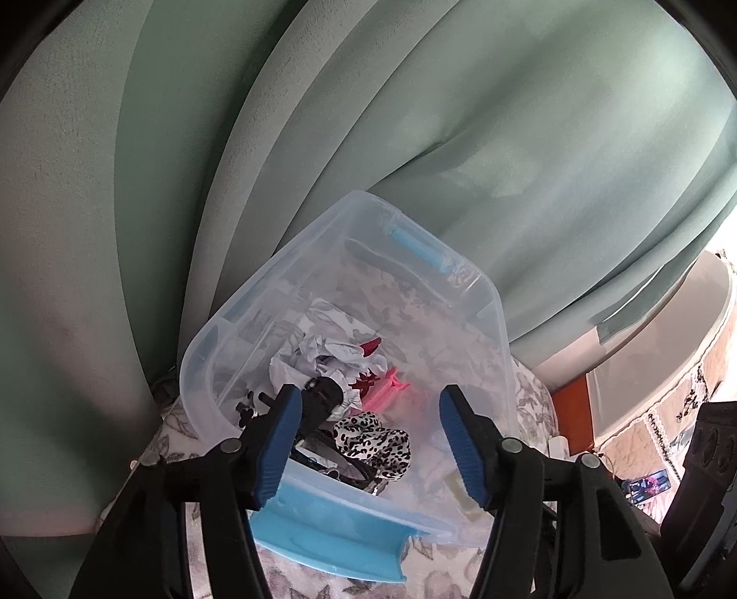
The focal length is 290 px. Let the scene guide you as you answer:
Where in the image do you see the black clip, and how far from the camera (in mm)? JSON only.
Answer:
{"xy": [323, 397], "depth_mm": 227}

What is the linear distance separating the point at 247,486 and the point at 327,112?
0.300 metres

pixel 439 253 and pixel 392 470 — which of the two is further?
pixel 439 253

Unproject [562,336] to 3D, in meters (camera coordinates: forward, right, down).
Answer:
(0.487, 0.398, 0.069)

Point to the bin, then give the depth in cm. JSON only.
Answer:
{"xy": [491, 299], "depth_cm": 30.3}

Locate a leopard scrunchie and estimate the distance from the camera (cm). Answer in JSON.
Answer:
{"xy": [375, 439], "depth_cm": 22.6}

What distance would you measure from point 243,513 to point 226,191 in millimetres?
235

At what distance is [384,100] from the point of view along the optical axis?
273 millimetres

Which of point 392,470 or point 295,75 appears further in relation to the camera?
point 392,470

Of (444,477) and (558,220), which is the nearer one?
(444,477)

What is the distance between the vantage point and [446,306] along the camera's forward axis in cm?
36.8

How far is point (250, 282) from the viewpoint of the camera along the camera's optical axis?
145 mm

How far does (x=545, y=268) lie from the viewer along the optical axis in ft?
1.321

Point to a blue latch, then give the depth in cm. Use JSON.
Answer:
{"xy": [333, 532], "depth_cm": 10.8}

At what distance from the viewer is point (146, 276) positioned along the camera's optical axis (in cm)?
24.0

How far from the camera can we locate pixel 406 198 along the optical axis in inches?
15.40

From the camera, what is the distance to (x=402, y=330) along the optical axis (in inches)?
17.32

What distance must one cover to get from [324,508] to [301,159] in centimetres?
30.9

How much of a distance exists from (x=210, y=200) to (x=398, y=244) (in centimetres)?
21.4

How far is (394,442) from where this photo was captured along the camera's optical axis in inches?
9.00

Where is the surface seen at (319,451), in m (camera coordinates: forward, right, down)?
(0.221, -0.043, 0.131)
